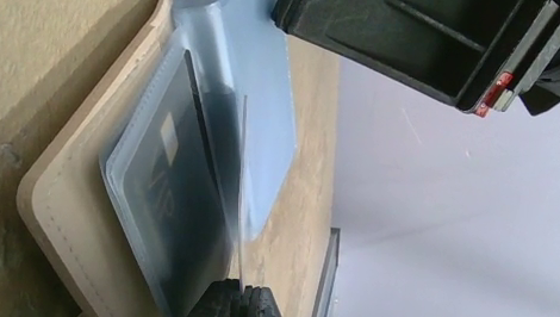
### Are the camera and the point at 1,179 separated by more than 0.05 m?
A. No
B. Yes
B.

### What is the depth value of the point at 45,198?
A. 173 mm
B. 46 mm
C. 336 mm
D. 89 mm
D.

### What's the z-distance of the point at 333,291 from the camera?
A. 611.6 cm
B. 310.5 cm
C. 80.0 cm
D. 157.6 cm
C.

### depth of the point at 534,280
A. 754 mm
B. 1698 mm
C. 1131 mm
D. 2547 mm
A.

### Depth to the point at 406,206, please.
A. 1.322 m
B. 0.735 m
B.

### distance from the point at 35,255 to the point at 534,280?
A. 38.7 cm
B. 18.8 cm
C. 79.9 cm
C.

